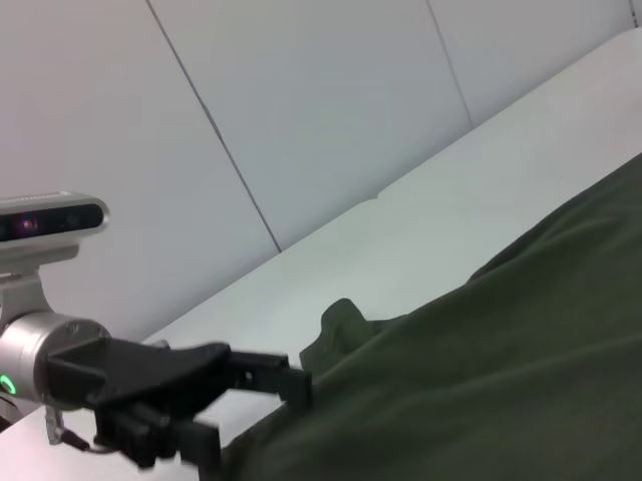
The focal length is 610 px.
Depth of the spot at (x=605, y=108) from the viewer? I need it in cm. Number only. 79.2
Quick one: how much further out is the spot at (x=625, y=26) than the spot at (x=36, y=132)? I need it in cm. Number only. 35.6
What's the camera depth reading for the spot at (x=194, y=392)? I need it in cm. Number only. 38.0
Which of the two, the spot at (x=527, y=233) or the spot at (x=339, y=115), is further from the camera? spot at (x=339, y=115)
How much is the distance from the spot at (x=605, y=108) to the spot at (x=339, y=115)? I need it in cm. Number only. 35.6
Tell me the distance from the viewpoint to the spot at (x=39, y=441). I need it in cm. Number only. 66.6
